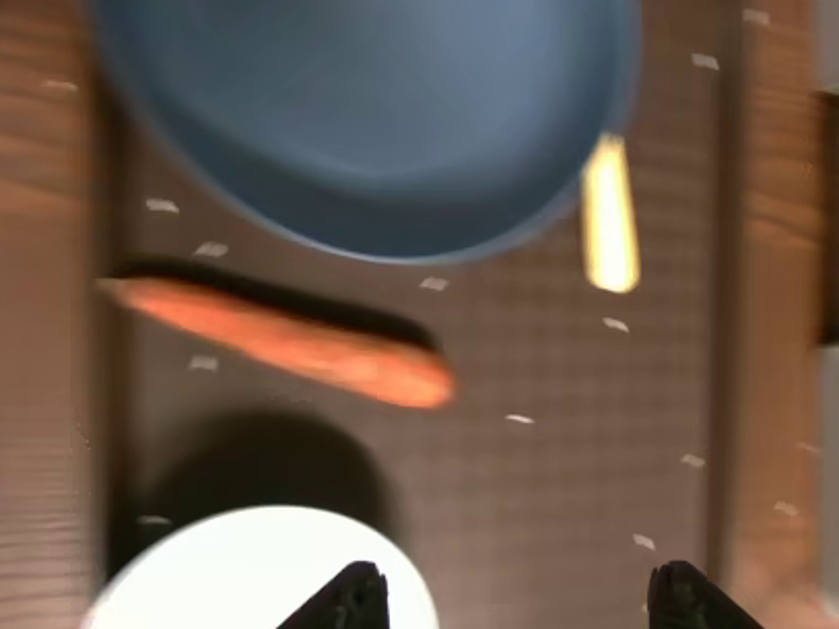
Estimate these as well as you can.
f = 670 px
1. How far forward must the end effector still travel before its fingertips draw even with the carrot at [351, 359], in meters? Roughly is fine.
0.16 m
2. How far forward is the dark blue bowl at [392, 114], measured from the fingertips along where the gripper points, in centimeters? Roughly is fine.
23 cm
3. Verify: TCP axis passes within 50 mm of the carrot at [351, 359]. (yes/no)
no
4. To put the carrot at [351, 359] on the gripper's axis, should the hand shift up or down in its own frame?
down
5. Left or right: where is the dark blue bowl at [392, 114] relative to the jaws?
left
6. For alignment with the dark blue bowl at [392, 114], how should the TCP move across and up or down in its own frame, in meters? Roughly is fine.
left: 0.05 m / up: 0.04 m
